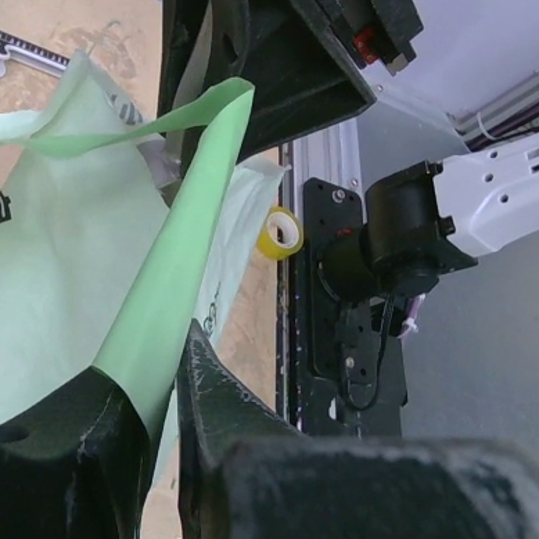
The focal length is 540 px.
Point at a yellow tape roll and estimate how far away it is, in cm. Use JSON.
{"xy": [279, 241], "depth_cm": 51.1}
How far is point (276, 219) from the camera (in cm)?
50.4
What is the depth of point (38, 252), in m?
0.19
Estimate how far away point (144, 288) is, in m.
0.12
